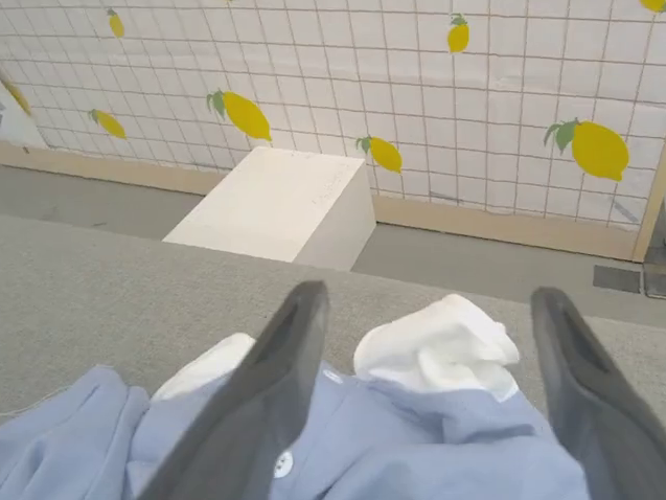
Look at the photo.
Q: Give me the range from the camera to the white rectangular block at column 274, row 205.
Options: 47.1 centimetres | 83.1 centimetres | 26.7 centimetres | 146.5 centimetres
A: 83.1 centimetres
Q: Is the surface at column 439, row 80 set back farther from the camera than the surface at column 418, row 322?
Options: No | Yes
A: Yes
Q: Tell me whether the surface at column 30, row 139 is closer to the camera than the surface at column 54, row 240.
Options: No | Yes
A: No
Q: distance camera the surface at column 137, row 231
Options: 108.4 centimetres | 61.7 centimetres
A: 108.4 centimetres
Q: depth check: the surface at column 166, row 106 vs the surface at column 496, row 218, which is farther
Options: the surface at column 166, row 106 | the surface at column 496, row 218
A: the surface at column 166, row 106
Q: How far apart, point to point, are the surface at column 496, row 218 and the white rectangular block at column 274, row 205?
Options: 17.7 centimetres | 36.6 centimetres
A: 36.6 centimetres
